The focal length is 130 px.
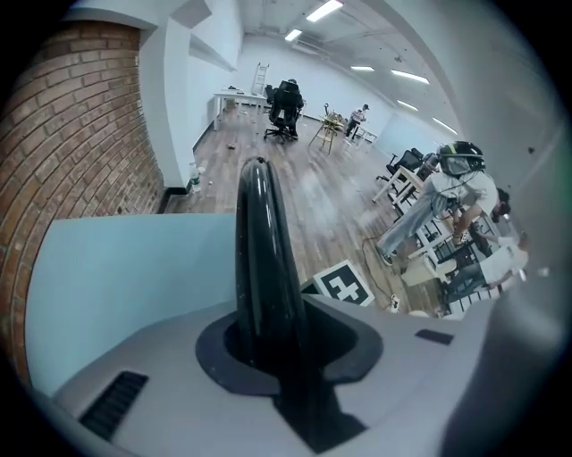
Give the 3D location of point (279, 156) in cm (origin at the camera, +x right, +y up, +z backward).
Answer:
(-8.5, 123.2, -214.9)

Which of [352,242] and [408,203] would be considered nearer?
[352,242]

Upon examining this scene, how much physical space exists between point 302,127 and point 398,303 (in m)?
5.179

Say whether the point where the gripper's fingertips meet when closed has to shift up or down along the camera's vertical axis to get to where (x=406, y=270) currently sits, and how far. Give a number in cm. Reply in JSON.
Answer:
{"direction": "down", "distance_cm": 48.2}

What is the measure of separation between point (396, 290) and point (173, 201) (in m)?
2.587

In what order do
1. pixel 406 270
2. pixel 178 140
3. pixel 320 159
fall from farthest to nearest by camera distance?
pixel 320 159
pixel 406 270
pixel 178 140

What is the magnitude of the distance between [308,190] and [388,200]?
6.549 ft

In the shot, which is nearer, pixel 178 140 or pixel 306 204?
pixel 178 140

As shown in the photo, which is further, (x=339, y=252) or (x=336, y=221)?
(x=336, y=221)

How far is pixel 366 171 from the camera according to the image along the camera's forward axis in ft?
9.922

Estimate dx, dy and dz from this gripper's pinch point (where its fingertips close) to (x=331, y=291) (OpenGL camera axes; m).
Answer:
(0.044, -0.017, -0.029)

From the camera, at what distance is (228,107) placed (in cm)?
357.7

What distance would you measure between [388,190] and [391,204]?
25.60 inches

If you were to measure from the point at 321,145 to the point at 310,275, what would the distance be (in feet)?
11.294

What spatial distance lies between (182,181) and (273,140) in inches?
85.85

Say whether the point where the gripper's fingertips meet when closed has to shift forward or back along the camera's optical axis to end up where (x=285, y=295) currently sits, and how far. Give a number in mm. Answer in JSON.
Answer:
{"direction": "back", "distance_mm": 38}

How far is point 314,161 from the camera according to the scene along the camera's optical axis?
2.409 metres

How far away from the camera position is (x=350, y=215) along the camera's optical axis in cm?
171.8

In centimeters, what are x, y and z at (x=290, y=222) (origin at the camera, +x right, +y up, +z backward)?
(5.7, 5.9, -135.5)

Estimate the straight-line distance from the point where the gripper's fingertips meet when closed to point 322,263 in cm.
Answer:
115.3

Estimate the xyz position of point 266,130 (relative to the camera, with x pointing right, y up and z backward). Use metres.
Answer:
(-0.397, 2.231, -2.672)

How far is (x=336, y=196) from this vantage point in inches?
74.09

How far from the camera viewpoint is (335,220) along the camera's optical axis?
5.166 feet

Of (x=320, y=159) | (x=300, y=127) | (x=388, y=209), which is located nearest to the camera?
(x=388, y=209)

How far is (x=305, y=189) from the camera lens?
1762 mm

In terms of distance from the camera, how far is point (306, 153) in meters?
2.563

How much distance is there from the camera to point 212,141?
1.985 meters
